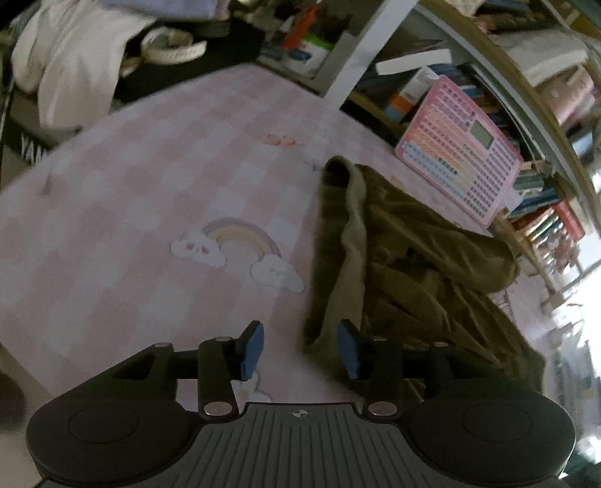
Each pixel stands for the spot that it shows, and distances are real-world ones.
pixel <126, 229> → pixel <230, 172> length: 0.114 metres
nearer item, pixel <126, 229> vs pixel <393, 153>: pixel <126, 229>
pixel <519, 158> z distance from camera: 0.492 metres
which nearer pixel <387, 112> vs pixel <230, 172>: pixel <230, 172>
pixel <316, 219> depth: 0.268 metres
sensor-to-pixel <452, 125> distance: 0.463 metres
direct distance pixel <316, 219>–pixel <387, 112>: 0.387 metres
